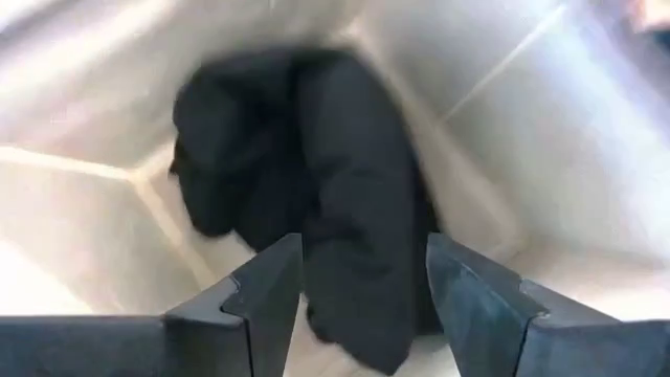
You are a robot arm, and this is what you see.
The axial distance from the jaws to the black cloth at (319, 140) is 12.8 centimeters.
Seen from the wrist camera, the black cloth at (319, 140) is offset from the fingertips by 2.2 centimeters left.
